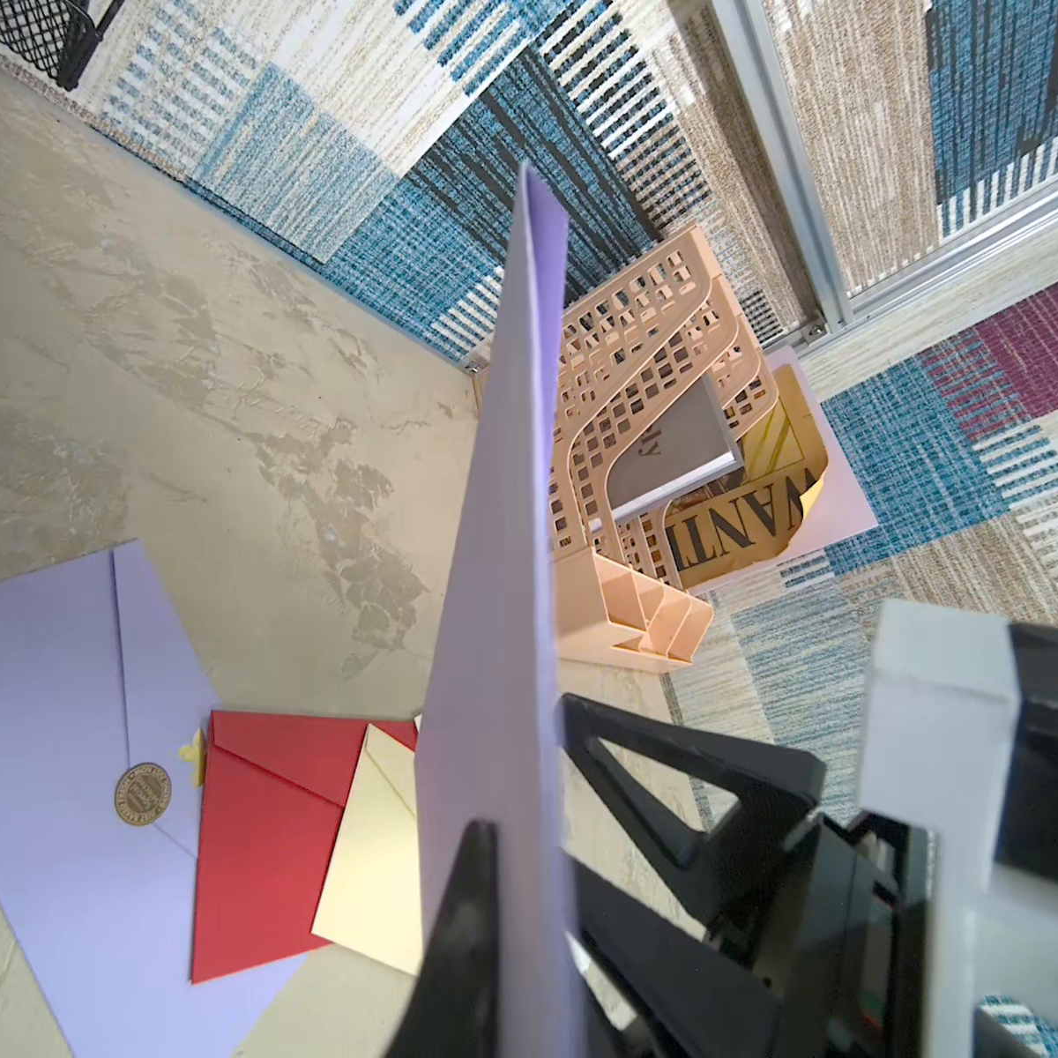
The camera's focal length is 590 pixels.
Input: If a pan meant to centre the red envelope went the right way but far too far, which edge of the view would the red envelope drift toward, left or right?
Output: right
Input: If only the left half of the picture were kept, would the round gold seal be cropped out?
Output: no
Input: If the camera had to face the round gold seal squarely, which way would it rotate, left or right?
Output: left
